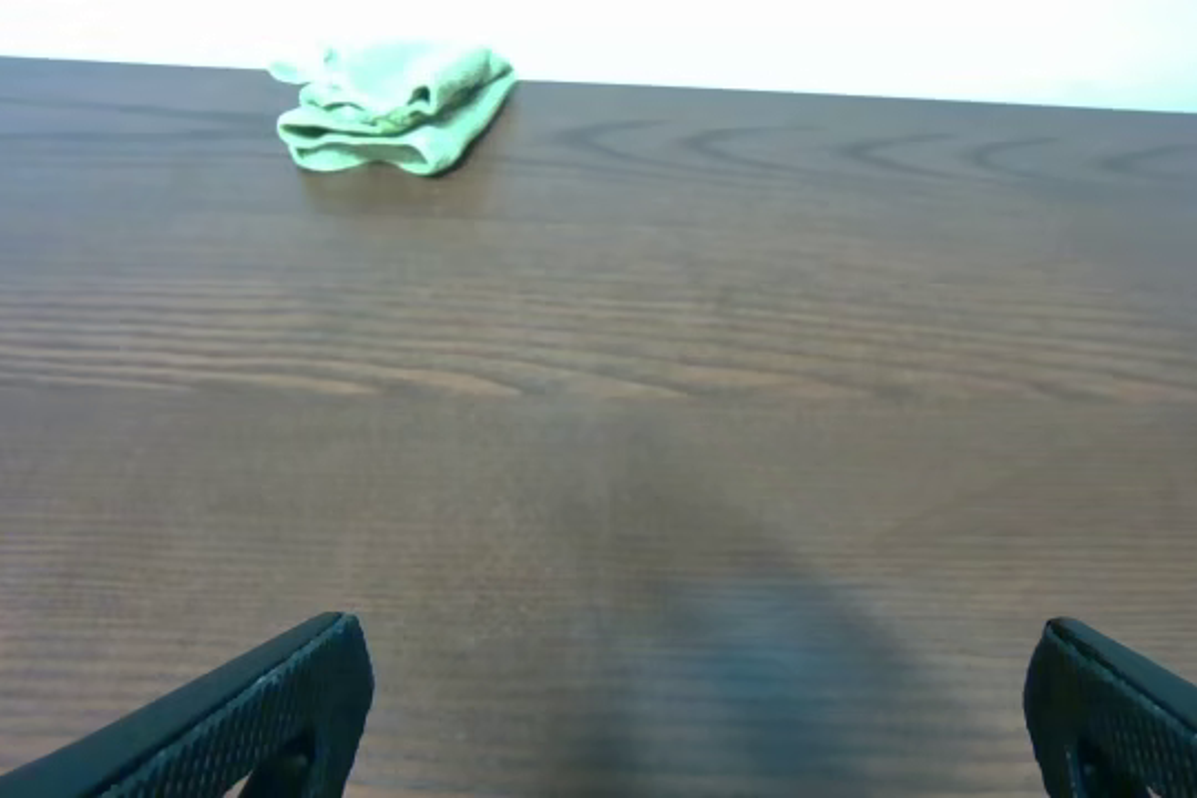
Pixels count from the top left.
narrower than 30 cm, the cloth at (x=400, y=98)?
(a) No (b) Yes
b
